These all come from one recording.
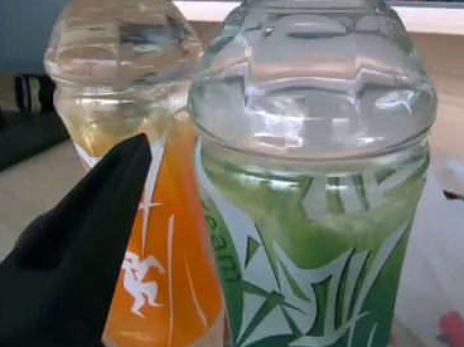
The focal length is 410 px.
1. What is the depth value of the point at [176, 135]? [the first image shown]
19 cm
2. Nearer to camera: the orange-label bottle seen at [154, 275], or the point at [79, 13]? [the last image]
The point at [79, 13]
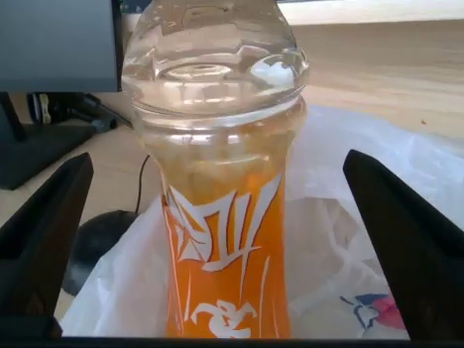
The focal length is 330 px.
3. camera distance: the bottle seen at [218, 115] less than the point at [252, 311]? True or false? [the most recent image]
True
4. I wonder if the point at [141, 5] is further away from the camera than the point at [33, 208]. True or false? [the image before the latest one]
False
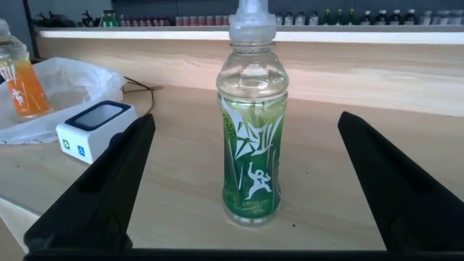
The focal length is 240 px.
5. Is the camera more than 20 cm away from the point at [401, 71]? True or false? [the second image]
True
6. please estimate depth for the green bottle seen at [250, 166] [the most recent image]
24 cm
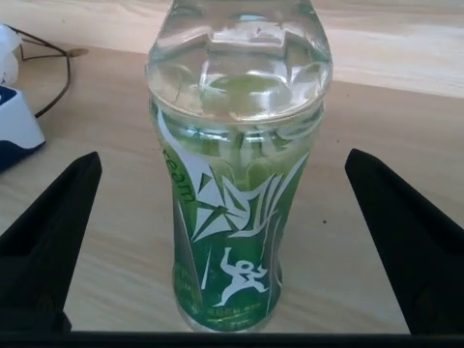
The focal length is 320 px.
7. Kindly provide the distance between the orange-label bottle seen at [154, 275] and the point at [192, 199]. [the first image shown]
4 cm
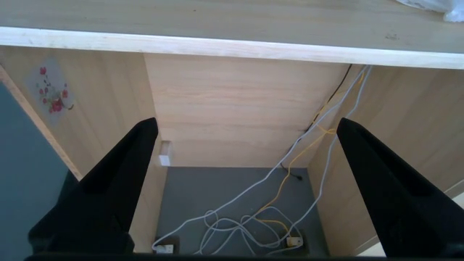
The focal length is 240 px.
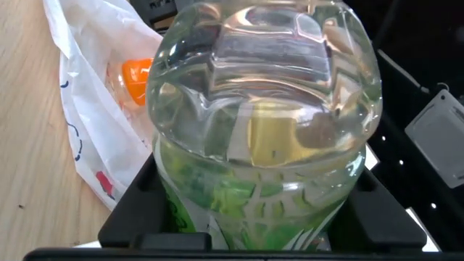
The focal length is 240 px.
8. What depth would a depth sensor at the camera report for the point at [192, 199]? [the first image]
20 cm
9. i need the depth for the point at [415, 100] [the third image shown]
50 cm
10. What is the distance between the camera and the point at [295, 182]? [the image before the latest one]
124 cm
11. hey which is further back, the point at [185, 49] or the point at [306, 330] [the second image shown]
The point at [306, 330]
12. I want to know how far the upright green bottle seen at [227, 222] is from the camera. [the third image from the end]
13 cm
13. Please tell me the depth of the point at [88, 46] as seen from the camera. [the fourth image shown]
61 cm
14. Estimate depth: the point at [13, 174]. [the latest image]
14 cm
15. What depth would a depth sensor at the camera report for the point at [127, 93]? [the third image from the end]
46 cm
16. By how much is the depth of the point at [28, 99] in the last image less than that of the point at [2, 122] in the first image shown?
46 cm
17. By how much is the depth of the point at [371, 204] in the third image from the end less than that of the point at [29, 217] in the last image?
3 cm
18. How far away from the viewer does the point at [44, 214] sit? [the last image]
15 cm
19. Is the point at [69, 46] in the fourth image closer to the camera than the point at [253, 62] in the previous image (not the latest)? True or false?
True
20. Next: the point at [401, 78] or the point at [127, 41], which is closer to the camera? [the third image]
The point at [401, 78]
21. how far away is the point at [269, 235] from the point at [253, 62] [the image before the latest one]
74 cm
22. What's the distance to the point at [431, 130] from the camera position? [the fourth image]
40 cm
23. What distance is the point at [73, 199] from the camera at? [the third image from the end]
9 cm
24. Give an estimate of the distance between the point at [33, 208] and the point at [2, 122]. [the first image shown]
25 cm
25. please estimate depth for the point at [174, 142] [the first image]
19 cm
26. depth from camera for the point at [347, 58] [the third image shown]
52 cm
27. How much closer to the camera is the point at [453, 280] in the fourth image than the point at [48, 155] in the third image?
35 cm
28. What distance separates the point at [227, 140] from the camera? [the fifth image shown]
111 cm
